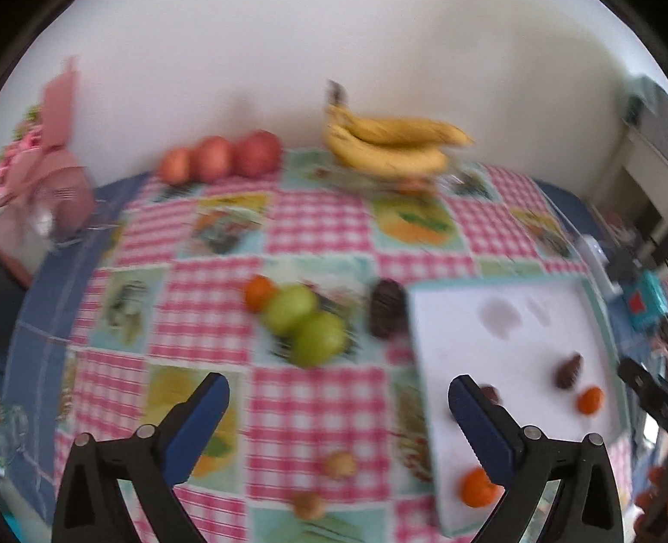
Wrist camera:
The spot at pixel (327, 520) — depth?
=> 0.141m
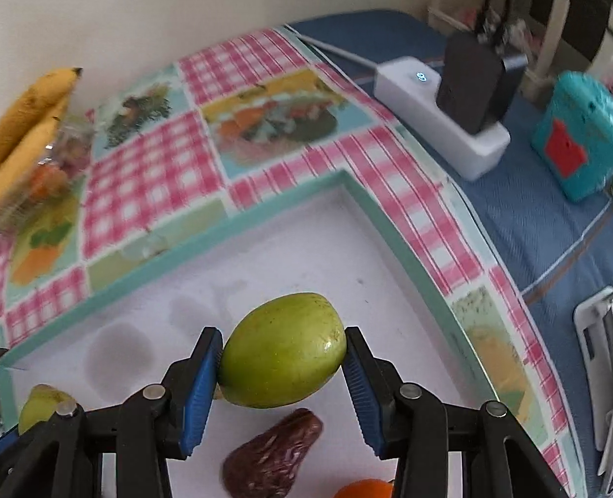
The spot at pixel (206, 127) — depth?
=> 0.231m
